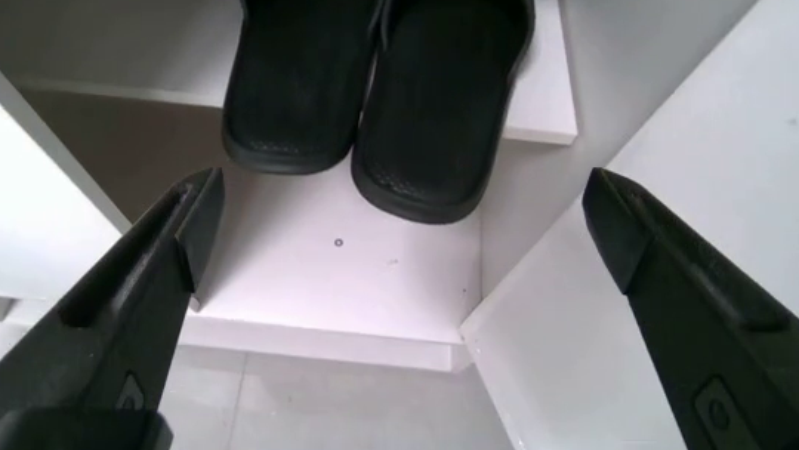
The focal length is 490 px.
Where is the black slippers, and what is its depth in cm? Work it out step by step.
Location: (304, 62)
Edge pixels: (236, 60), (510, 87)
Size in pixels = √((510 − 236)² + (87 − 60)²) = 275 px
Physical size ≈ 14.4 cm
Distance = focal length × physical size ÷ size in pixels = 490 × 14.4 ÷ 275 = 25.7 cm
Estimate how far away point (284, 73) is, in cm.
24.6
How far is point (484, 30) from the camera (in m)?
0.262
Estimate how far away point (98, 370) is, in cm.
6.7
